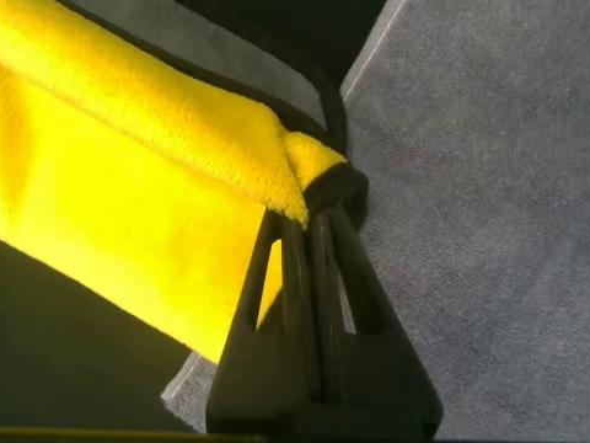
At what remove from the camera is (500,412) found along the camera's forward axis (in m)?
0.190

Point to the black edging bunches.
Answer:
(339, 185)

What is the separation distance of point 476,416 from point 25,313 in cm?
23.1

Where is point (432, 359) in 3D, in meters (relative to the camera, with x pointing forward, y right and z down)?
(0.189, 0.063, 0.064)

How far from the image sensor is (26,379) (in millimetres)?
202

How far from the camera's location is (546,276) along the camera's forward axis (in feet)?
0.605

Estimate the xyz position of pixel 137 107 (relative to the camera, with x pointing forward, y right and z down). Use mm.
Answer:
(140, -57, -41)

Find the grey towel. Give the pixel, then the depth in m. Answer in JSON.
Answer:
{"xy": [518, 185], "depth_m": 0.182}

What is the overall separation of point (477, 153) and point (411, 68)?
0.048m

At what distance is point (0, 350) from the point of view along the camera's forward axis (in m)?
0.201

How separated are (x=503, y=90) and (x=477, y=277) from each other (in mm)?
83

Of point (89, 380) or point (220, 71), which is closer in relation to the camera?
point (220, 71)

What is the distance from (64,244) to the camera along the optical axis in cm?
18.0

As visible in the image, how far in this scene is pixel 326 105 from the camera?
0.593 ft

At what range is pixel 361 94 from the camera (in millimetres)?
183

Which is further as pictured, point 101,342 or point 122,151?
point 101,342

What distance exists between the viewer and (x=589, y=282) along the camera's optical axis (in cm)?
18.4

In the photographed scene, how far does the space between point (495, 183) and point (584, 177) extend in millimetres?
37

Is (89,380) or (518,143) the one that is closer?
(518,143)
